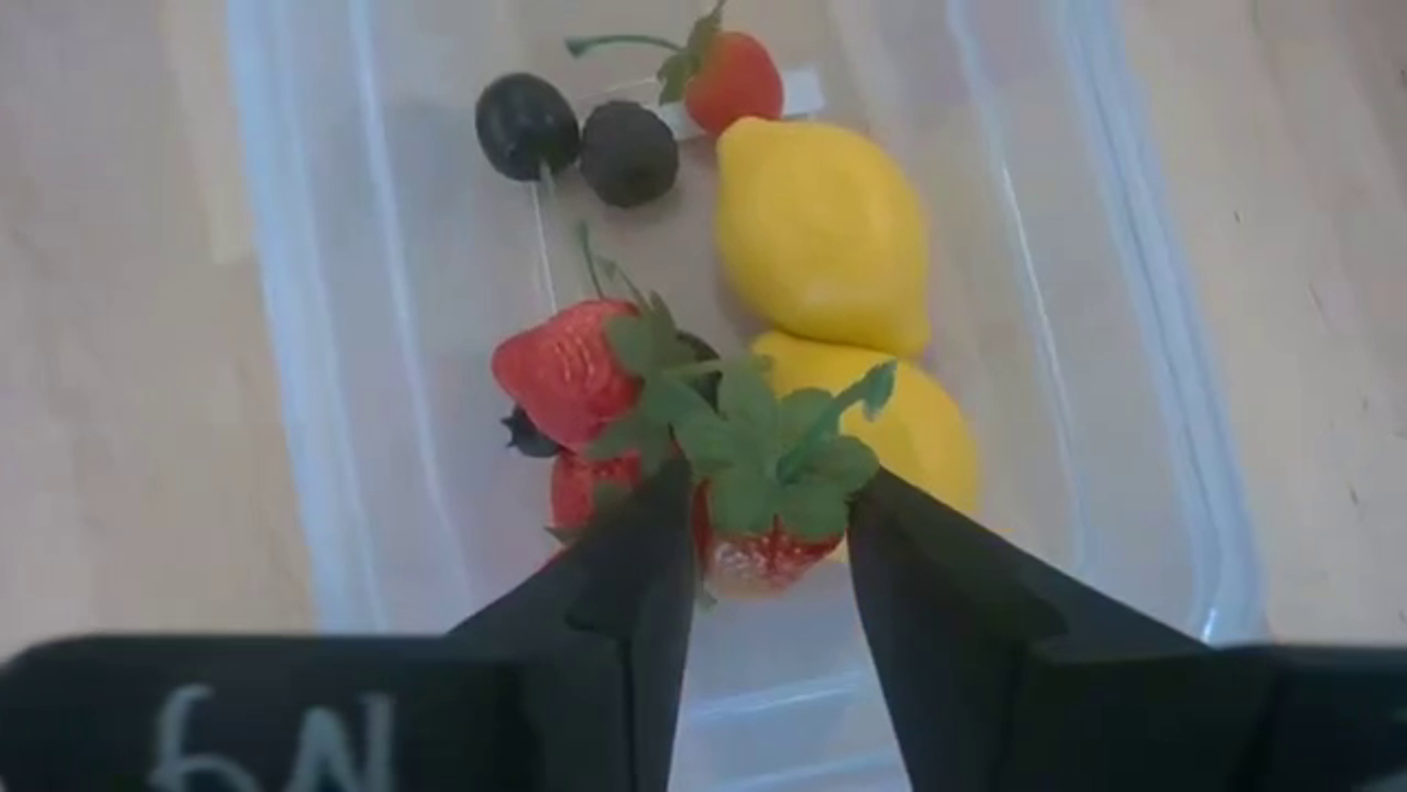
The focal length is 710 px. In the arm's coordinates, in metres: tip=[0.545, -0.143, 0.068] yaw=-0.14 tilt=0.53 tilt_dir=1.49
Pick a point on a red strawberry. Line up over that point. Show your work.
Red strawberry: at (761, 546)
Where the gripper would land: (770, 510)
Offset right in the image ≈ -0.001 m
Offset up in the image ≈ -0.005 m
Image right, in the arm's axes = (cos(yaw), sin(yaw)) = (cos(-0.14), sin(-0.14)) = (0.990, -0.140)
Image up, in the arm's axes = (-sin(yaw), cos(yaw)) = (0.140, 0.990)
Move = offset right * image right + offset up * image up = -0.001 * (0.990, -0.140) + (-0.005) * (0.140, 0.990) = (-0.002, -0.005) m
Goal = tip + move = (0.545, -0.143) + (-0.002, -0.005) = (0.543, -0.148) m
Distance to move = sqrt((-0.002)^2 + (-0.005)^2) = 0.005 m
Lined up to begin with (within 0.02 m)? 0.005 < 0.02, so yes
